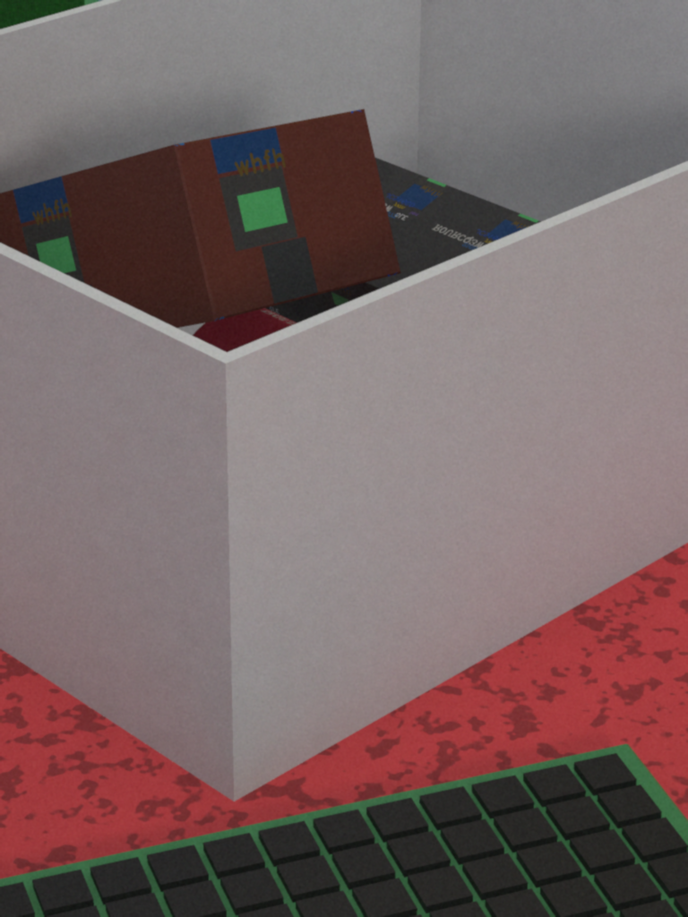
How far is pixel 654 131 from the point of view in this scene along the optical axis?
3.662 feet

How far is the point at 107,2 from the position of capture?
1.06 m

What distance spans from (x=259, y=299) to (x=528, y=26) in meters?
0.32

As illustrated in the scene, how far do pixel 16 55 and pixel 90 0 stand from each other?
216mm

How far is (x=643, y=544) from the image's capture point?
0.96m

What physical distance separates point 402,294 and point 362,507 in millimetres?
77

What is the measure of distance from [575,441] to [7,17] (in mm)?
2570

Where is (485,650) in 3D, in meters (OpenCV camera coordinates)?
(0.054, 0.073, 0.911)

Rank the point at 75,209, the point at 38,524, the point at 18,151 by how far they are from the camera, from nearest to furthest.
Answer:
the point at 38,524, the point at 75,209, the point at 18,151

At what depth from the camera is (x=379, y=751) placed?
86.0 cm

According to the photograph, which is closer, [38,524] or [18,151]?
[38,524]

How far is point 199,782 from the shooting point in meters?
0.84

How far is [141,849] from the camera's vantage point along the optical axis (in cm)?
78.8

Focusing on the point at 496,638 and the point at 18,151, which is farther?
the point at 18,151

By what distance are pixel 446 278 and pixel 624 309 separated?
107 millimetres

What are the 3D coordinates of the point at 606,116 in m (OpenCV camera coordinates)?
(0.124, -0.161, 1.135)

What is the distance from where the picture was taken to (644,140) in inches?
44.19

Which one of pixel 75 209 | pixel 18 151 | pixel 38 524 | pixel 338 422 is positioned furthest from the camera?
pixel 18 151

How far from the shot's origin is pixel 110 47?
1.06m

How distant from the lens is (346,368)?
793 millimetres

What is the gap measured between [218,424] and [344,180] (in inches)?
7.59

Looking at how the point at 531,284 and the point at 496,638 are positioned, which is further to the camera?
the point at 496,638

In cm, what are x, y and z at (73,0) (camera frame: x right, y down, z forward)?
(-37.3, -63.4, 332.8)
